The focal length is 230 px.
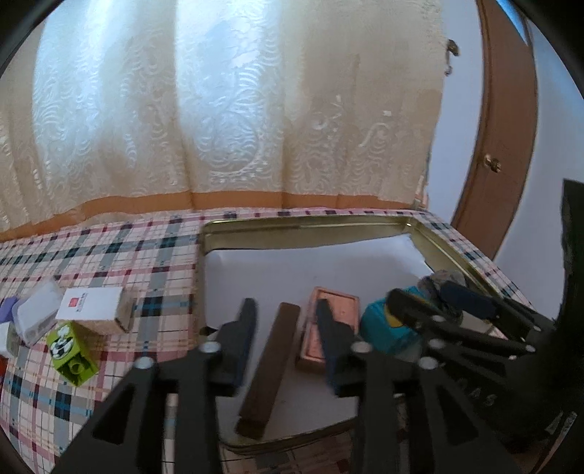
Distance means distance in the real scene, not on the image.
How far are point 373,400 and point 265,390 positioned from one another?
74mm

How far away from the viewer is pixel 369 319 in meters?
0.16

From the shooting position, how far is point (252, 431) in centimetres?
8.7

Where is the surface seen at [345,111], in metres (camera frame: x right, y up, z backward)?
(0.092, 0.214, -0.289)

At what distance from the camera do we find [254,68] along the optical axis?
0.714 ft

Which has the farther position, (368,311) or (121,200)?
(121,200)

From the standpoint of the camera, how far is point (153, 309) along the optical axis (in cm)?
17.8

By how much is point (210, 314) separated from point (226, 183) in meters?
0.22

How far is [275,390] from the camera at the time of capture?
10.6cm

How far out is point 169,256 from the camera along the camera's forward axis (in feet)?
0.80

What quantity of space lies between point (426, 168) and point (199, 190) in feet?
1.70

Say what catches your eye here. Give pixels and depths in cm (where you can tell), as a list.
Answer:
- dark brown bar [272, 365]: 12.0 cm
- white box [91, 310]
- copper-coloured flat tin [339, 310]: 17.4 cm
- translucent case [37, 314]
- blue brick [383, 328]: 14.8 cm
- green panda brick [71, 350]

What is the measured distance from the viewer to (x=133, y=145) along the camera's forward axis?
239 millimetres

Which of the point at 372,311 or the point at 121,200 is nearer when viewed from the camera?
the point at 372,311

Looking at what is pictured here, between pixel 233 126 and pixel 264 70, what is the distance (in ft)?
0.30

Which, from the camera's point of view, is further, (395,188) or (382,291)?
(395,188)

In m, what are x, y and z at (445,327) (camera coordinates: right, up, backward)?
(0.080, -0.039, -0.086)

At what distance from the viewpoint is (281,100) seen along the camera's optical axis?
0.860 feet
